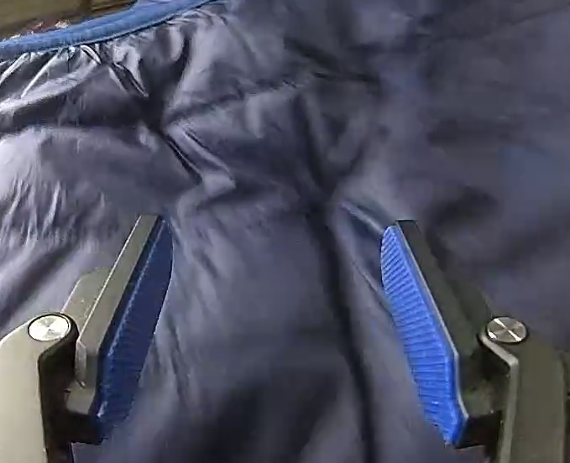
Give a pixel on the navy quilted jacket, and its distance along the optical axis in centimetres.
[354, 115], 20 centimeters

